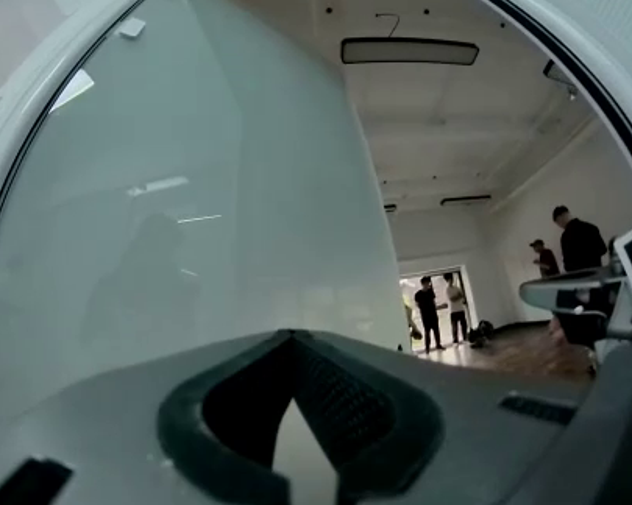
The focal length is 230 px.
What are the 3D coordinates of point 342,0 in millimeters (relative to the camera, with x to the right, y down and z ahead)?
(307, -2373, 1483)

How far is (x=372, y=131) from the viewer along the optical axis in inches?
126.56

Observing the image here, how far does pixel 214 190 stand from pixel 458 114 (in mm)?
4034

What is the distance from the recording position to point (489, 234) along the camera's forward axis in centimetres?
564.0

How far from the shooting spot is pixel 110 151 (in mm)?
268

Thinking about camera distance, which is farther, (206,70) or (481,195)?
(481,195)

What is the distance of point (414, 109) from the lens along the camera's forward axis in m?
2.849

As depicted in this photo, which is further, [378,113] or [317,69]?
[378,113]

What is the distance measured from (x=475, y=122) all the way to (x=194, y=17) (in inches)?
168.27

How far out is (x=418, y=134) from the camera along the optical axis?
11.028ft

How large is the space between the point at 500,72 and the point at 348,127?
3416mm

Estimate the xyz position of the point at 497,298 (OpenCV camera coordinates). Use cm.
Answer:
(476.4, 135.0, 550.1)

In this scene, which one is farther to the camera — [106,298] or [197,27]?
[197,27]

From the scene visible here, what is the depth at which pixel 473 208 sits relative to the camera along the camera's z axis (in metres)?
5.663

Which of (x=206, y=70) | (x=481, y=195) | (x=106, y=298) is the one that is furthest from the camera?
(x=481, y=195)

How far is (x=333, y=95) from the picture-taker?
2.851ft

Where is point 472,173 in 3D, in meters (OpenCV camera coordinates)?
(3.496, -1.634, 4.541)

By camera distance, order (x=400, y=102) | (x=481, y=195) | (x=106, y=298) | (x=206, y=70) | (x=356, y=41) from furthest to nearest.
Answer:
(x=481, y=195), (x=400, y=102), (x=356, y=41), (x=206, y=70), (x=106, y=298)

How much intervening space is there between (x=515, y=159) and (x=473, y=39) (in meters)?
3.360

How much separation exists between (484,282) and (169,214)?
7.074 m

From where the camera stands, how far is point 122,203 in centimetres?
27.4

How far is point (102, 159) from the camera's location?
0.847 ft

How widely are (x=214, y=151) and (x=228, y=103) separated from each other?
0.159 m
